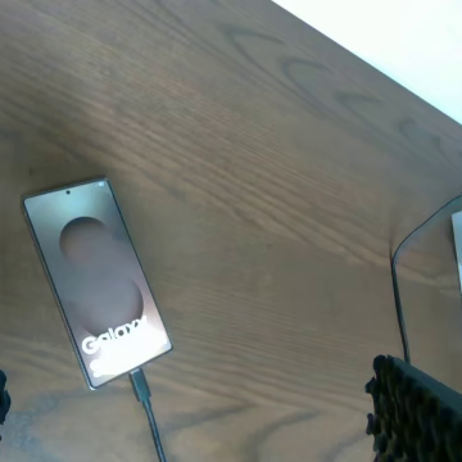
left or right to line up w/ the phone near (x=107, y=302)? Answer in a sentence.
To grasp the phone near (x=107, y=302), the jaws have to slide left.
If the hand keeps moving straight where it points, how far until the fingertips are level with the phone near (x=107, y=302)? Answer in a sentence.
Moving straight along its axis, the tool tip reaches the level of the phone near (x=107, y=302) after 0.210 m.
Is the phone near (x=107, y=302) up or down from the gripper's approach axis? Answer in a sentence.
For pointing at the phone near (x=107, y=302), the required vertical shift in the tool frame is down.
